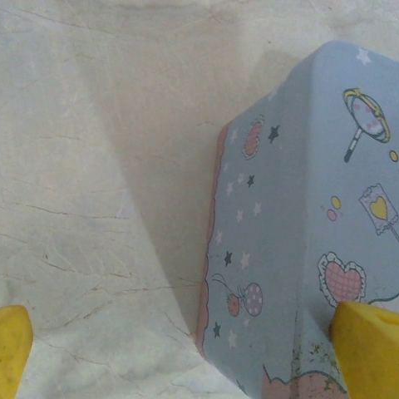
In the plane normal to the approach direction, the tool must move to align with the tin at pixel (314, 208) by four centimetres to the right and three centimetres up.
